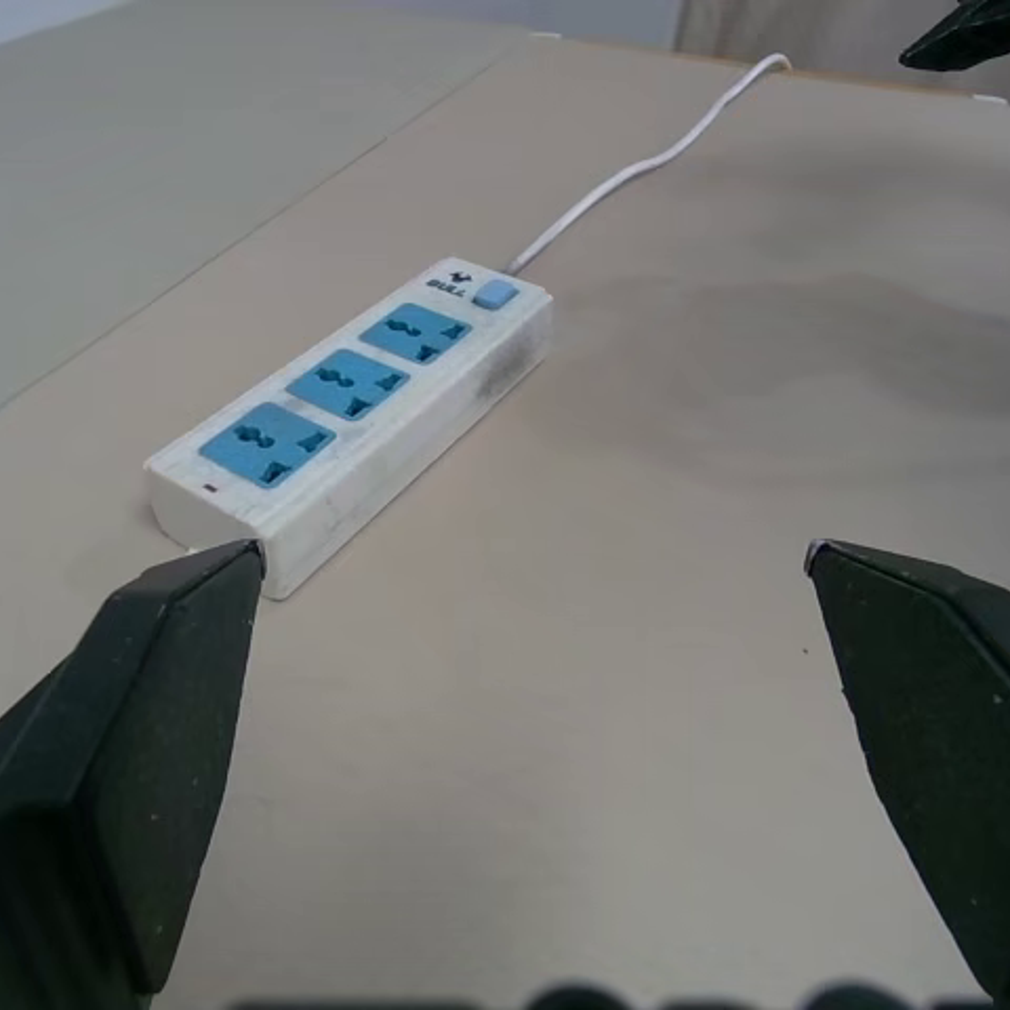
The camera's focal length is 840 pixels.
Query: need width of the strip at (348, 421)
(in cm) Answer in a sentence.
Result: From the image, the width of the strip at (348, 421) is estimated at 6.2 centimeters.
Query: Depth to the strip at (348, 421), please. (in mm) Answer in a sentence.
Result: From where the picture was taken, the strip at (348, 421) is about 281 millimeters away.
